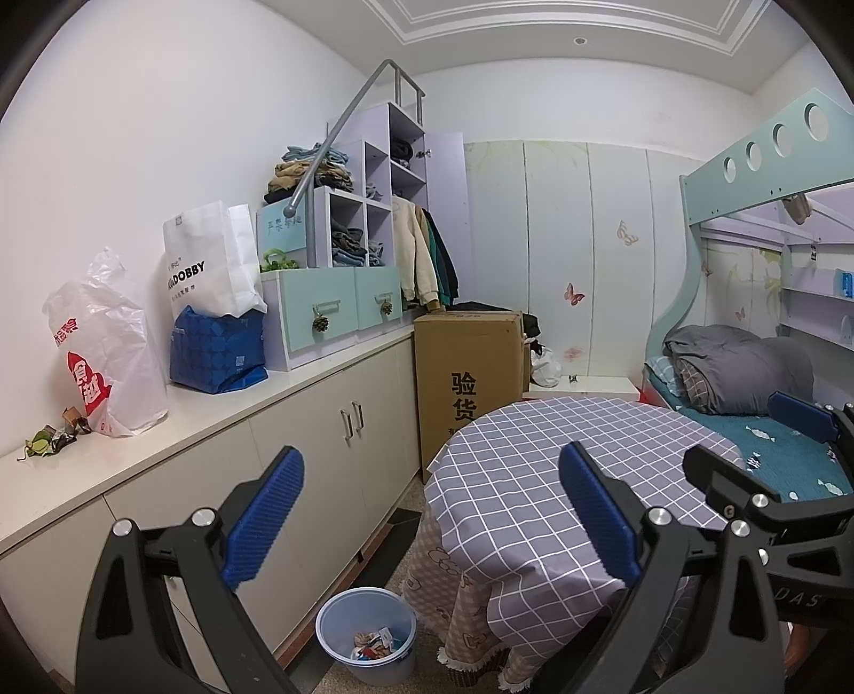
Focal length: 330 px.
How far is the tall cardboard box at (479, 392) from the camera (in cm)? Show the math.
True span ≈ 46.4 cm
Edges: (418, 396), (522, 390)
Span in pixels = √((522 − 418)² + (396 − 390)²) = 104 px
Distance = focal length × true span / span in pixels = 330 × 46.4 / 104 = 147.2 cm
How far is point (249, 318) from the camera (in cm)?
78.0
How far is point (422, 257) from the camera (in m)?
1.531
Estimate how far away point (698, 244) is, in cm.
141.8
